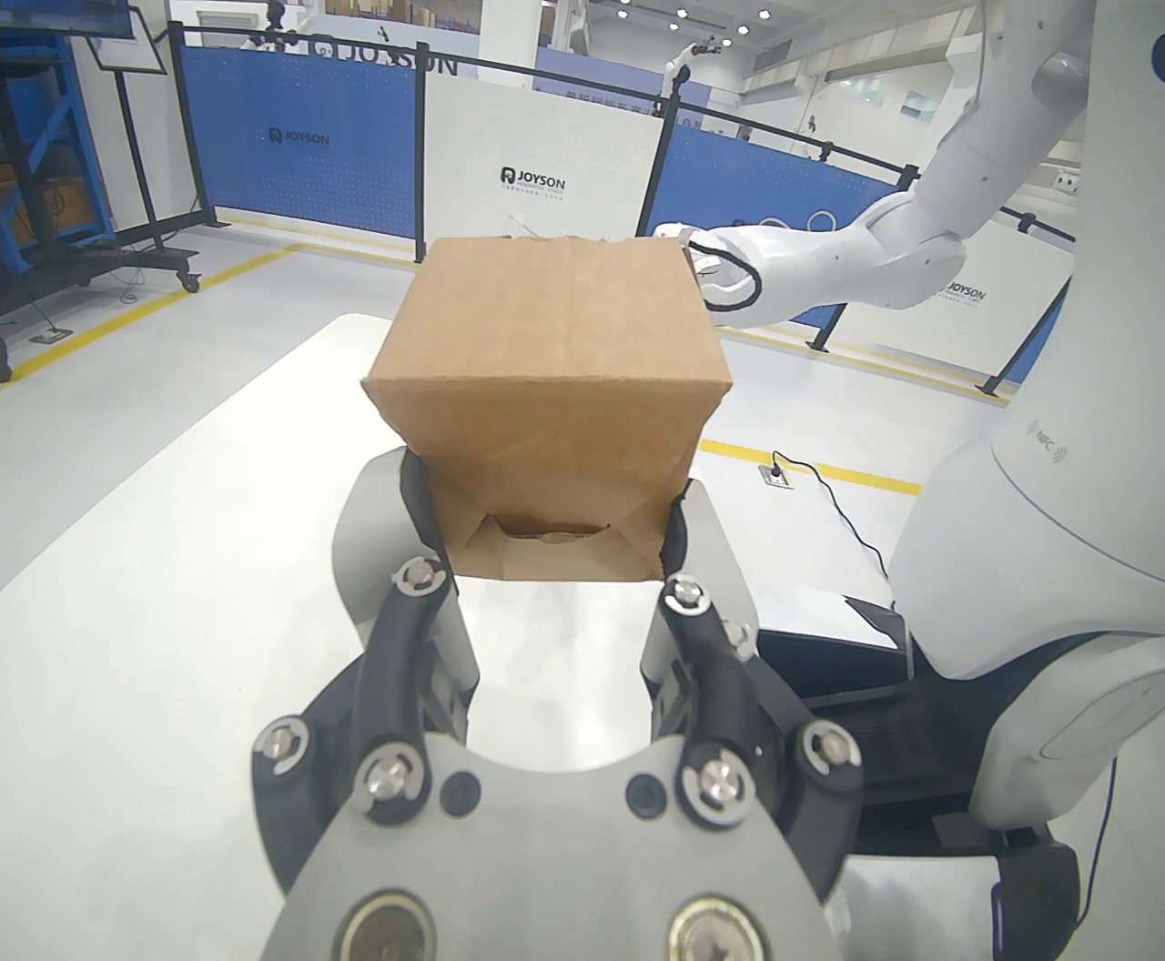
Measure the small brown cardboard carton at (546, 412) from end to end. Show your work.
Physical span: about 10.5 cm
Edge pixels: (545, 580), (548, 240)
Span in pixels = sqrt((548 - 545)^2 + (580 - 240)^2) = 340 px
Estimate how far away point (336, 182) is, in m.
2.749
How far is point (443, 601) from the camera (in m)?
0.085
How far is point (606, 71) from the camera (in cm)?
313.5
